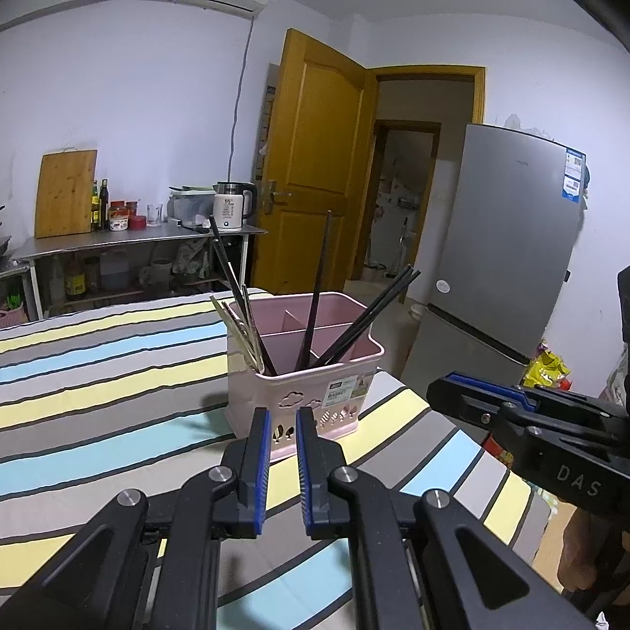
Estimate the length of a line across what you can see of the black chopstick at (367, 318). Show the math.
Actual size ~ 11.8 cm
Endpoints: (323, 365), (411, 273)
Size in the image = sqrt((411 - 323)**2 + (365 - 273)**2) = 127 px
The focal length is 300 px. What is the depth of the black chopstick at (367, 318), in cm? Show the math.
Depth = focal length * actual size / size in the image = 300 * 11.8 / 127 = 27.9 cm
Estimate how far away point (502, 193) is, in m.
0.742
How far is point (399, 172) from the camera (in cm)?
325.7
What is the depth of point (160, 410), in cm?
33.0
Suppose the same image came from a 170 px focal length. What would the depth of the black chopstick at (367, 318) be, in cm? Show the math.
Depth = focal length * actual size / size in the image = 170 * 11.8 / 127 = 15.8 cm
